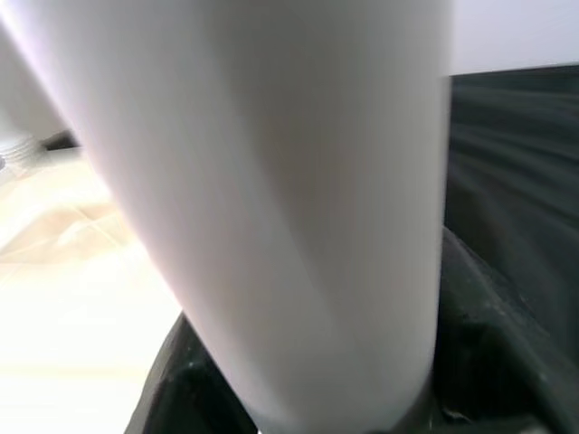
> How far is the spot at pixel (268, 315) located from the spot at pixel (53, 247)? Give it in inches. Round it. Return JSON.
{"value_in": 9}
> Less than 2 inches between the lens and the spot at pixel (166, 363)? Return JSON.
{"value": false}
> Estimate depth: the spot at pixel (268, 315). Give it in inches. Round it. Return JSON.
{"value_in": 2}
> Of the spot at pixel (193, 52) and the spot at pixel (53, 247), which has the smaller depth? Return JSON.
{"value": "spot at pixel (193, 52)"}
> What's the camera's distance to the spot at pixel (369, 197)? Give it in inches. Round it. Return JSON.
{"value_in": 2}
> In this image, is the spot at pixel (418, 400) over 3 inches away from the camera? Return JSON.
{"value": false}
